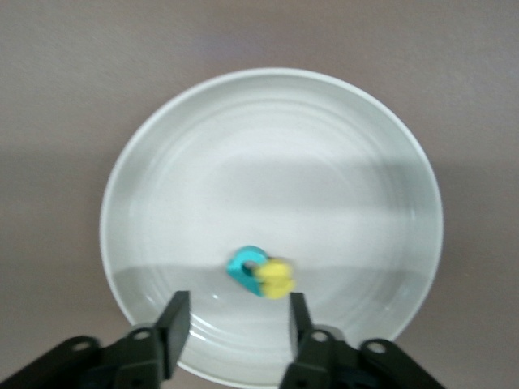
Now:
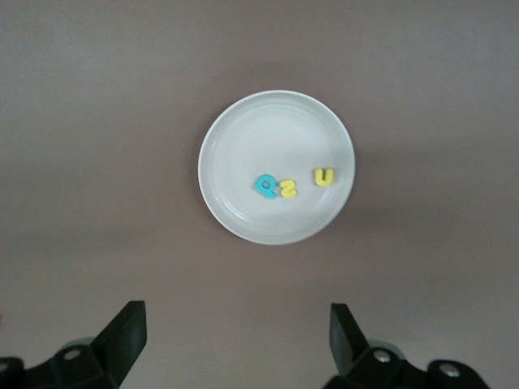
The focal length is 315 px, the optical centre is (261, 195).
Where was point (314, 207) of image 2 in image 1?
[345, 315]
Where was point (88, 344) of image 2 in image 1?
on the gripper
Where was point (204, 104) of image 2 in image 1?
[133, 95]
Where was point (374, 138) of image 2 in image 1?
[476, 186]
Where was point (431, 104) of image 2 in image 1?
out of view
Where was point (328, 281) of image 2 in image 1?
out of view
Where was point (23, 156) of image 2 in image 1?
out of view
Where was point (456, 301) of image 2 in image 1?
out of view
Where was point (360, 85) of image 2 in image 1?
[459, 77]
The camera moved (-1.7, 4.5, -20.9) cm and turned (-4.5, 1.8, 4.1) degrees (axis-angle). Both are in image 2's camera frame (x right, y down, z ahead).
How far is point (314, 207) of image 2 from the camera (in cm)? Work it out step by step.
Same point in image 1: (345, 315)
Lens distortion: small
Corrected for the turn = (345, 315) rotated by (4.5, -1.8, -4.1) degrees = (340, 281)
Disparity in y = 281 − 207 = 74 px
Pixels from centre = 281 − 195 = 86 px
Depth = (focal length × move down − pixels from centre × move ahead) / disparity = (315 × 4.5 − 86 × (-20.9)) / 74 = (1417.5 − (-1797.4)) / 74 = 3214.9 / 74 = 43.4 cm
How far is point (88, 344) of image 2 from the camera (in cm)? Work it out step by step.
Same point in image 1: it moves with the camera, so can't triangulate
Depth ≈ 11.3 cm
